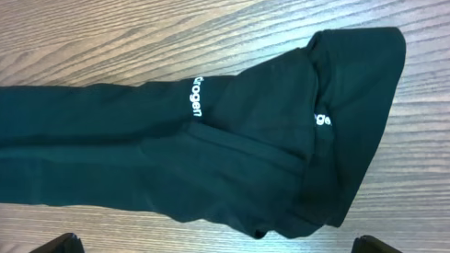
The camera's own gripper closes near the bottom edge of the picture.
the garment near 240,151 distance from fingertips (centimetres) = 19.4
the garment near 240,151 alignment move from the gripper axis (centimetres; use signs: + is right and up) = 2.2, -5.6
